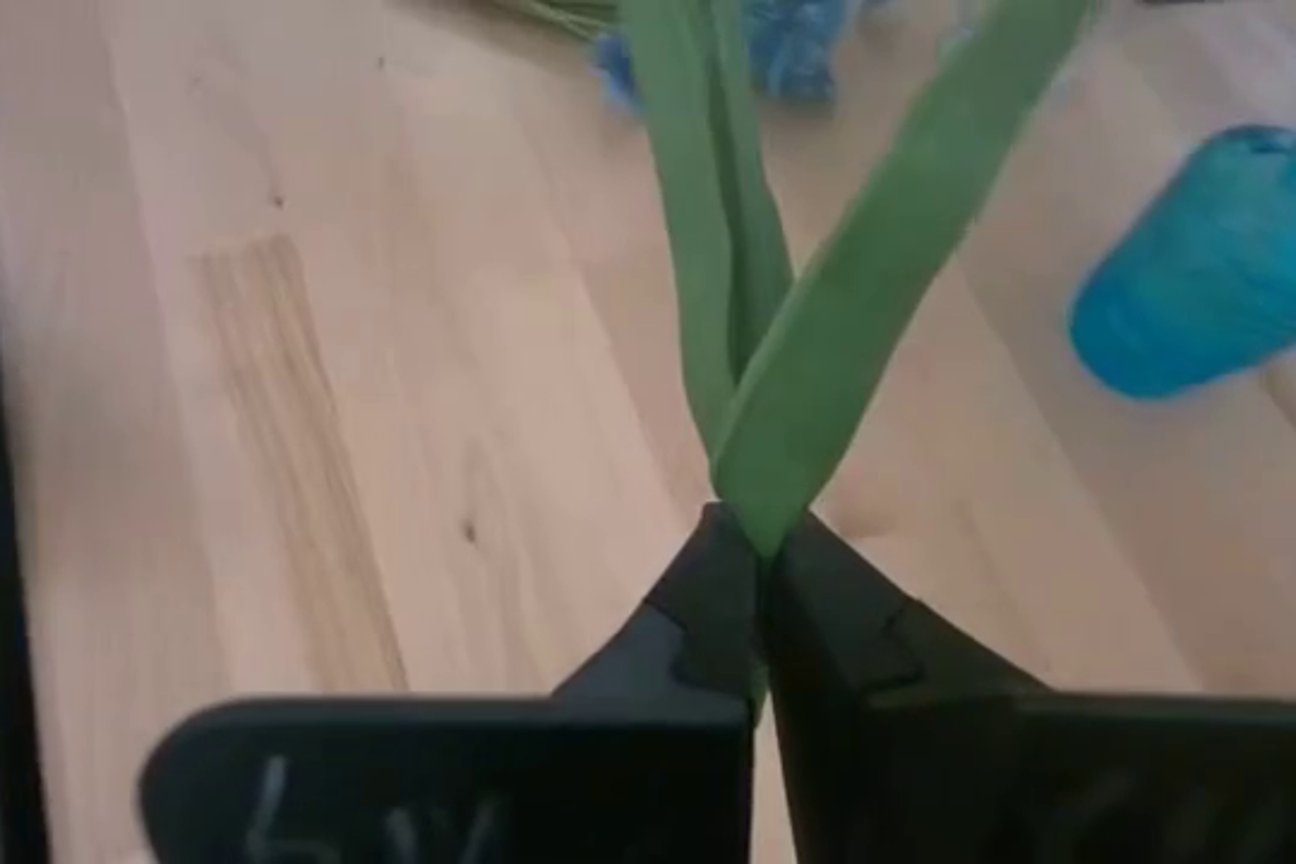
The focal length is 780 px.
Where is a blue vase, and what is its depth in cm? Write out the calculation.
Pixel: (1261, 255)
Edges: (1198, 149), (1288, 345)
Size in the image = √((1288 - 1198)² + (345 - 149)²) = 216 px
True size ≈ 6.7 cm
Depth = focal length · true size / size in the image = 780 · 6.7 / 216 = 24.2 cm
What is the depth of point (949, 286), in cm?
30.1
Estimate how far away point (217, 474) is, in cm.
24.0
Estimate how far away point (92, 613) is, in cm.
22.0
